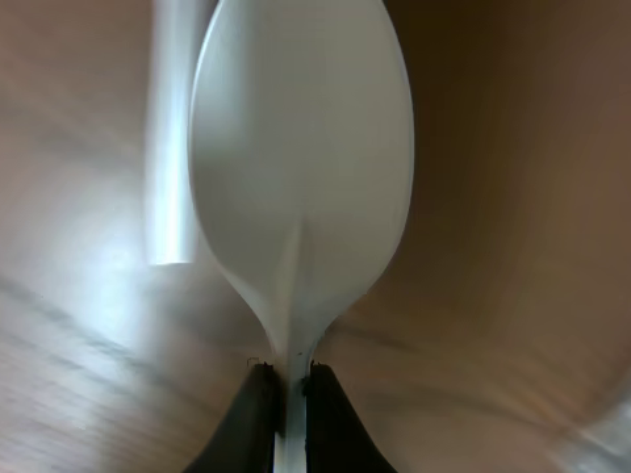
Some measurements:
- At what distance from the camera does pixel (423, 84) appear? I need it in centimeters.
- It's roughly 16 centimeters from the lens.
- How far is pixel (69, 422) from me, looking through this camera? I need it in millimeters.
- 178 millimeters from the camera.
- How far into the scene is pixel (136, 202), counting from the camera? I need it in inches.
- Somewhere near 6 inches.
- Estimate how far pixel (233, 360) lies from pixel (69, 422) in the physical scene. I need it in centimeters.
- I'd say 8 centimeters.
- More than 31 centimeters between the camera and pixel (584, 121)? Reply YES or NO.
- NO
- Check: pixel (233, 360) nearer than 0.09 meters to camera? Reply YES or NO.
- NO
